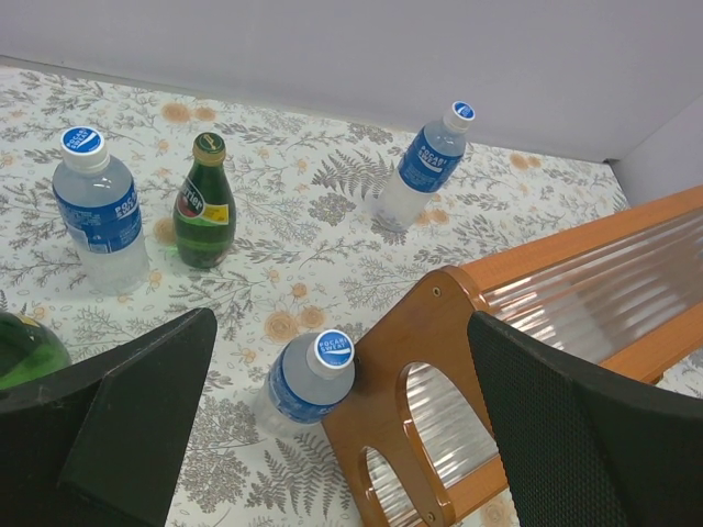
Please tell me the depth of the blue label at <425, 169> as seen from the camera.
It's about 528 millimeters away.
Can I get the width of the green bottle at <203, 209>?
56 millimeters or so.
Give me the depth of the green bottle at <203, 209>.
I'd estimate 424 millimeters.
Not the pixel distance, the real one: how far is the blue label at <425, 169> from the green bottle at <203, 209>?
Best guess: 268 millimeters.
